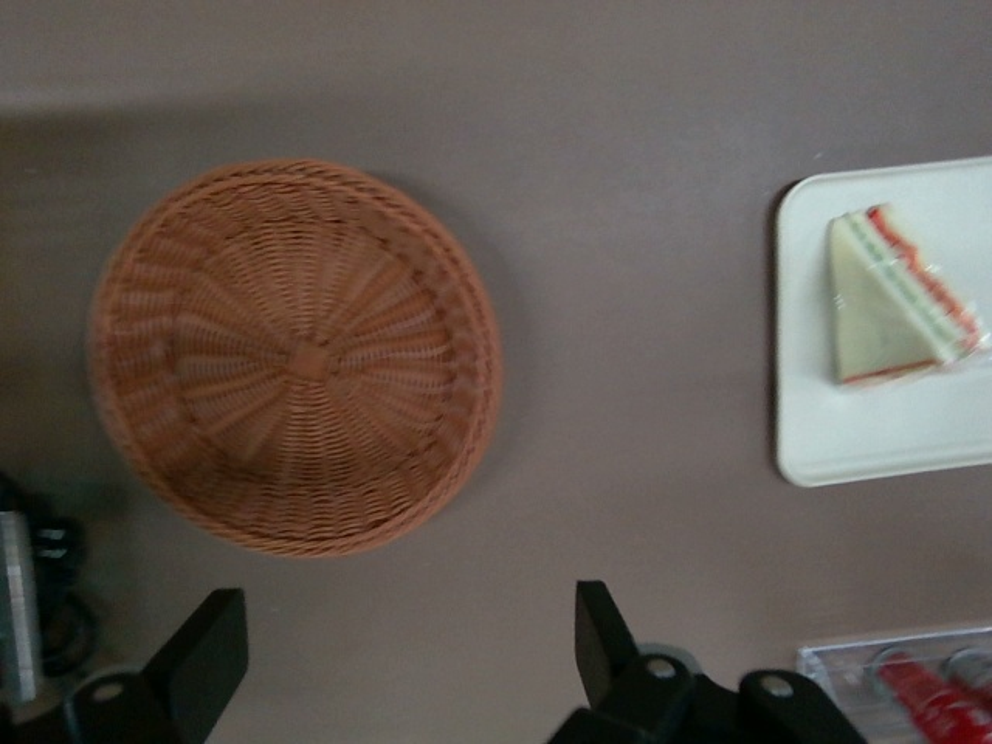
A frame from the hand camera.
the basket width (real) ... 28.8 cm
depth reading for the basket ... 47.2 cm
